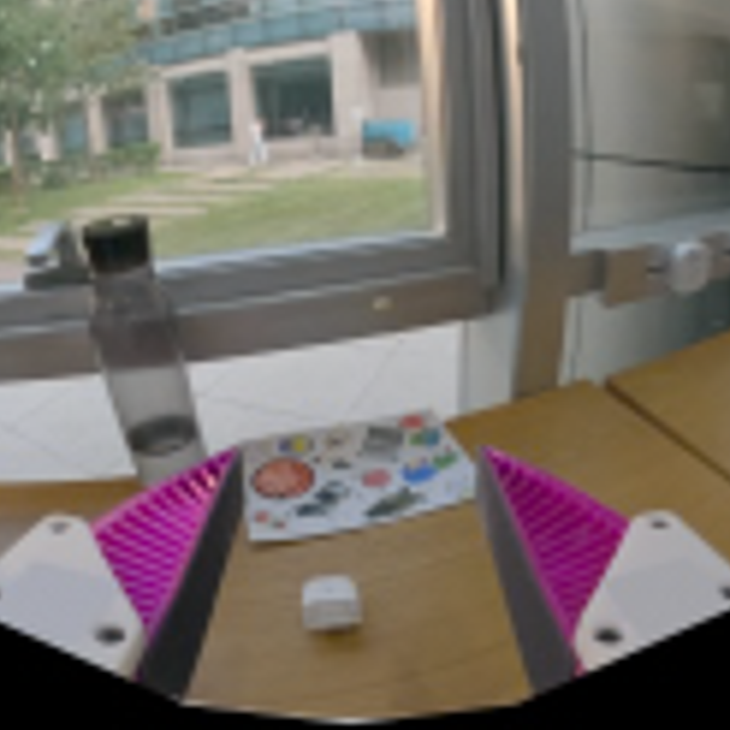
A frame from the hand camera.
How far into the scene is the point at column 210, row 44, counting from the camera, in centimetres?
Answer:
42.9 cm
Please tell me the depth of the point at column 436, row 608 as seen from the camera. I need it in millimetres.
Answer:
340 mm
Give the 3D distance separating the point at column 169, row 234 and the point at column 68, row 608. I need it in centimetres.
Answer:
48.7 cm
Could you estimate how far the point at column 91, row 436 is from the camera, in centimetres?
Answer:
211.3 cm
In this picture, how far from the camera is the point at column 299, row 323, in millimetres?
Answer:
522 mm
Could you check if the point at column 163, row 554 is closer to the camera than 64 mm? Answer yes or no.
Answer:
No
